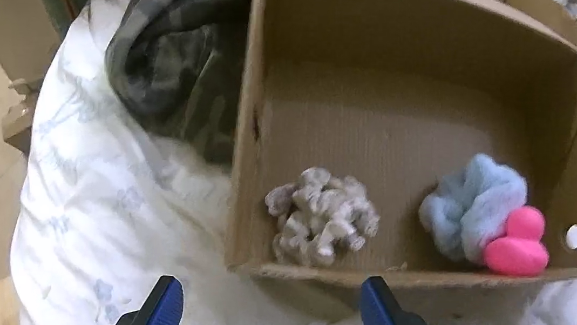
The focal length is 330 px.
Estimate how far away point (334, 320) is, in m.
0.21
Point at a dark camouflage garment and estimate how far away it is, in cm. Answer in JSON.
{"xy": [172, 63], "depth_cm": 24.9}
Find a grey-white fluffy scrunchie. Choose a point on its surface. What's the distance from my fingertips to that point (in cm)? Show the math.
Where the fingertips would meet: pixel (270, 279), depth ≈ 13.1 cm
Grey-white fluffy scrunchie: pixel (320, 223), depth ≈ 21.1 cm
Ahead = object depth − fingertip depth = 21.1 − 13.1 = 8.0 cm
Right of the fingertips ≈ 3.2 cm
Down from the fingertips ≈ -1.5 cm
Distance = √(ahead² + right² + down²) = √(8.0² + 3.2² + (-1.5)²) = 8.7 cm
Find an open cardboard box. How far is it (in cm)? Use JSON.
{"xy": [242, 171], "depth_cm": 15.3}
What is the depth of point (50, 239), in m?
0.22
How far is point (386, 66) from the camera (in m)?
0.27
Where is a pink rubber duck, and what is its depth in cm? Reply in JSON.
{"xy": [517, 244], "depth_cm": 15.5}
